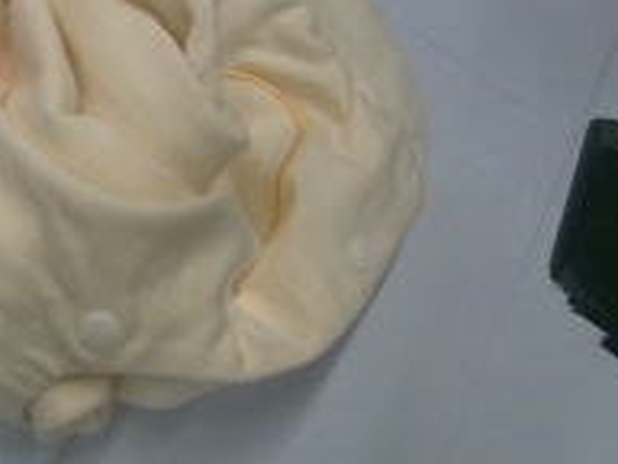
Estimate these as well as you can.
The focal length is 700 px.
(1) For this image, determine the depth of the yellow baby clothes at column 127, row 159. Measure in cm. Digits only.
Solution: 14.9
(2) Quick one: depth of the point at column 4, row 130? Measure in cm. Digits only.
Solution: 14.6
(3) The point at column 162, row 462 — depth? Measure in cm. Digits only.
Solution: 18.6
